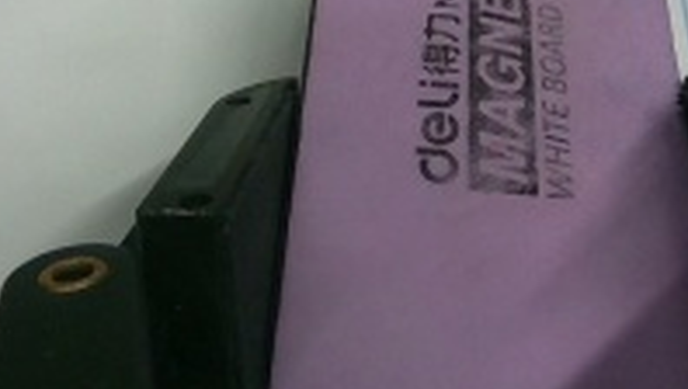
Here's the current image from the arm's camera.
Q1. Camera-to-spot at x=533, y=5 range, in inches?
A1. About 3.6 inches

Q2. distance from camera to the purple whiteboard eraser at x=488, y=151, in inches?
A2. About 3.3 inches

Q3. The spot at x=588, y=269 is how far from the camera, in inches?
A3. About 3.2 inches

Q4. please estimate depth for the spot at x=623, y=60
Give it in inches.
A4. About 3.5 inches

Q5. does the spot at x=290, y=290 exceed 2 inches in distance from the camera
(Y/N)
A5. Y

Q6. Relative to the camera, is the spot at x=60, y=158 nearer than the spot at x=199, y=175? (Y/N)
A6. N

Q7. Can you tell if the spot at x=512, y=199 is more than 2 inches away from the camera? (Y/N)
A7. Y

